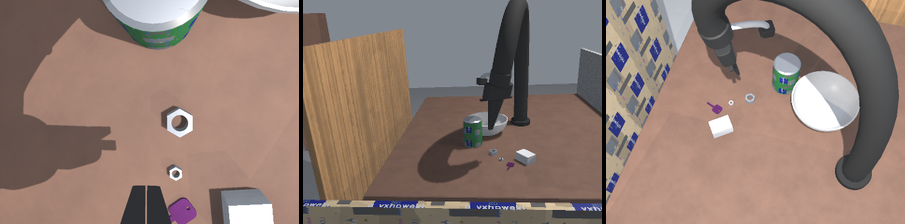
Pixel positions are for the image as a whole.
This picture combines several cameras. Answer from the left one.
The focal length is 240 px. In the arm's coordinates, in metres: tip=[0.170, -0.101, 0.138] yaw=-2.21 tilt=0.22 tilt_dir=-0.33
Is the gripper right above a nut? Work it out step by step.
Nut: pixel (183, 129)
Going straight down, the gripper lands at: (153, 140)
Offset right in the image ≈ 0.031 m
Offset up in the image ≈ 0.015 m
Image right, in the arm's axes = (cos(yaw), sin(yaw)) = (cos(-2.21), sin(-2.21)) = (-0.597, -0.803)
Image up, in the arm's axes = (-sin(yaw), cos(yaw)) = (0.803, -0.597)
Move = offset right × image right + offset up × image up = 0.031 × (-0.597, -0.803) + 0.015 × (0.803, -0.597) = (-0.006, -0.034) m
New position = tip + move = (0.170, -0.101) + (-0.006, -0.034) = (0.164, -0.135) m
Length of the move = √((-0.006)² + (-0.034)²) = 0.035 m
Lined up (within 0.02 m)? 0.035 ≥ 0.02, so no
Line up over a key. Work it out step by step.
Key: pixel (182, 211)
Going straight down, the gripper lands at: (153, 140)
Offset right in the image ≈ 0.032 m
Offset up in the image ≈ -0.077 m
Image right, in the arm's axes = (cos(yaw), sin(yaw)) = (cos(-2.21), sin(-2.21)) = (-0.597, -0.803)
Image up, in the arm's axes = (-sin(yaw), cos(yaw)) = (0.803, -0.597)
Move = offset right × image right + offset up × image up = 0.032 × (-0.597, -0.803) + (-0.077) × (0.803, -0.597) = (-0.081, 0.020) m
New position = tip + move = (0.170, -0.101) + (-0.081, 0.020) = (0.089, -0.081) m
Length of the move = √((-0.081)² + 0.020²) = 0.083 m
Lined up before moving (within 0.02 m)? 0.083 ≥ 0.02, so no
